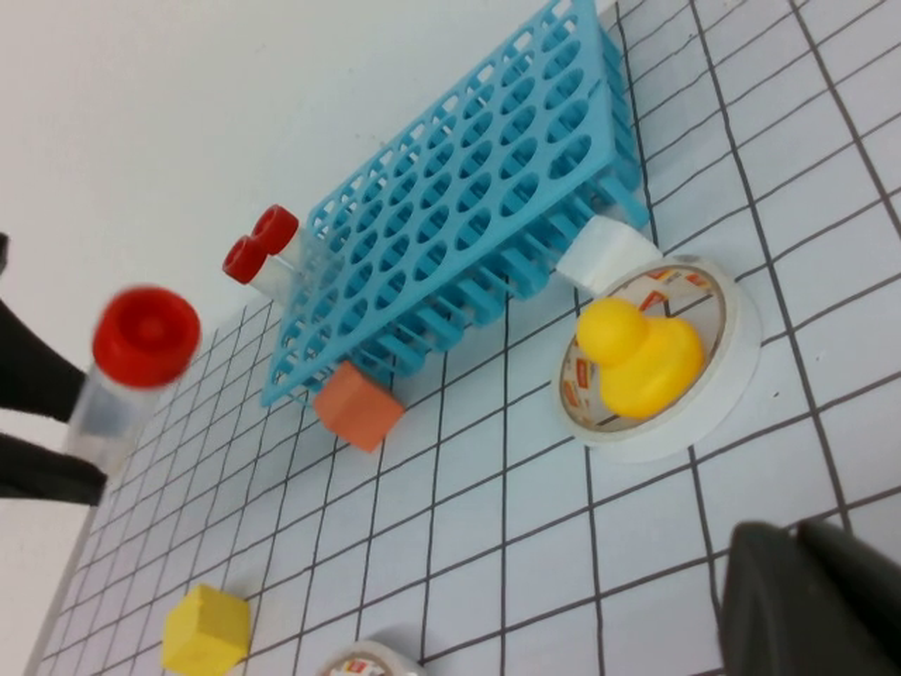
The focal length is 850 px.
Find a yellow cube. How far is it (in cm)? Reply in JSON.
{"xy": [207, 627], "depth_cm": 46.6}
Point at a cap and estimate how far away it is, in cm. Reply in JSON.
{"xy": [276, 226], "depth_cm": 52.1}
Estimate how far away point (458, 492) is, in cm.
41.7
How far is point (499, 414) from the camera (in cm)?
42.6
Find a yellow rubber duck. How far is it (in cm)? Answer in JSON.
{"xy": [649, 358], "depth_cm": 33.4}
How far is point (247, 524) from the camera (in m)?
0.558
